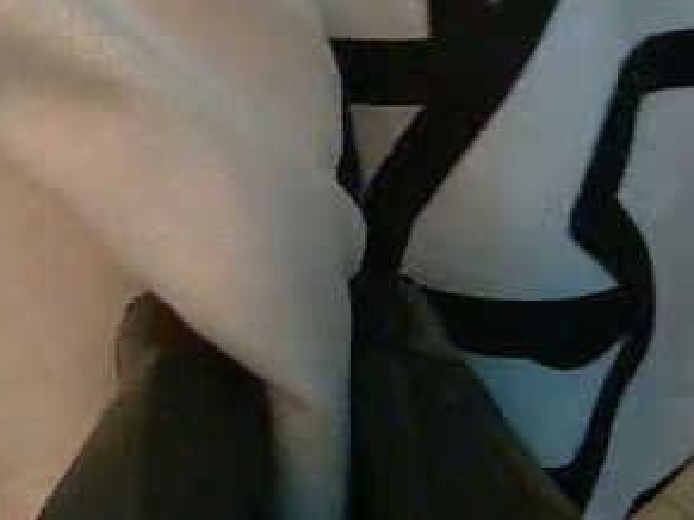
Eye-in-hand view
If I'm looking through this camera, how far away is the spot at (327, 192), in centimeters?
7.4 cm.
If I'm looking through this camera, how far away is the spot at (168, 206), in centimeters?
6.7 cm.
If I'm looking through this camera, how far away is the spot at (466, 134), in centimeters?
9.4 cm.
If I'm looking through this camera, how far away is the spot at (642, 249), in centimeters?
10.8 cm.
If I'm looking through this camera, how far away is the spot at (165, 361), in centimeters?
6.8 cm.
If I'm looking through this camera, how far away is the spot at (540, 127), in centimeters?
9.7 cm.
